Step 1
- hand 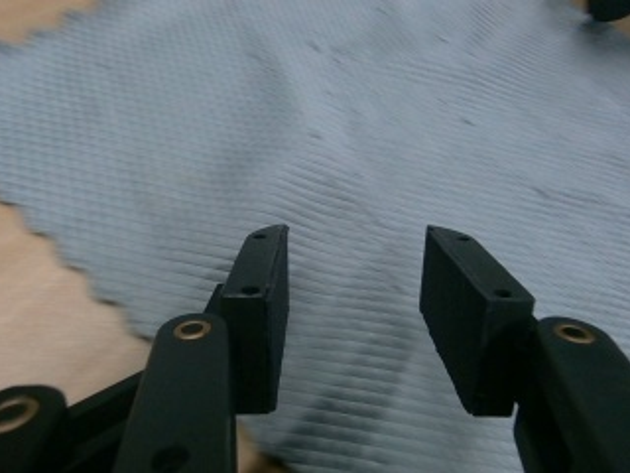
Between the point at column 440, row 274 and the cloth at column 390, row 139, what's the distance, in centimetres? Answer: 7.5cm
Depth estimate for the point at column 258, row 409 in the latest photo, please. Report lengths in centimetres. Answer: 7.3cm
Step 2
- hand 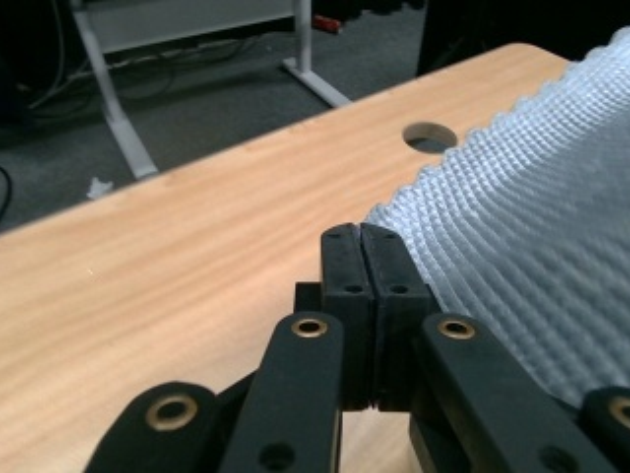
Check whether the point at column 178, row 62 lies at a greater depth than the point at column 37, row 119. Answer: yes
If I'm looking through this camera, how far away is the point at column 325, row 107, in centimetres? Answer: 158.7cm
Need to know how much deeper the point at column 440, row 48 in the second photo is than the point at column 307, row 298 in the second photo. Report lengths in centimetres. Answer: 126.2cm
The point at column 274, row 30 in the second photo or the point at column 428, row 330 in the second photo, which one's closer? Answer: the point at column 428, row 330 in the second photo
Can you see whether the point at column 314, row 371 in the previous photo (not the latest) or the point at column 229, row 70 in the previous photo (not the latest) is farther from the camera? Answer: the point at column 229, row 70 in the previous photo (not the latest)
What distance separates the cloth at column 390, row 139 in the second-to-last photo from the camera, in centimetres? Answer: 14.9cm
